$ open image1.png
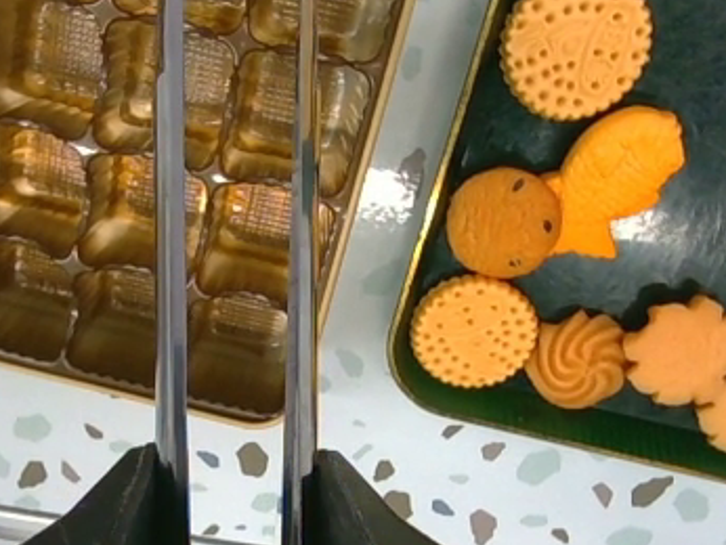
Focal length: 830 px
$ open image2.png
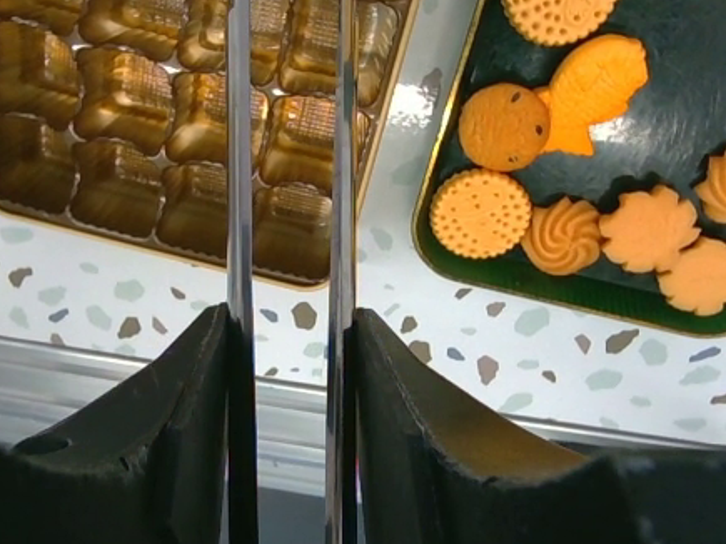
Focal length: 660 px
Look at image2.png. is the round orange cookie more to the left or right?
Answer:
Right
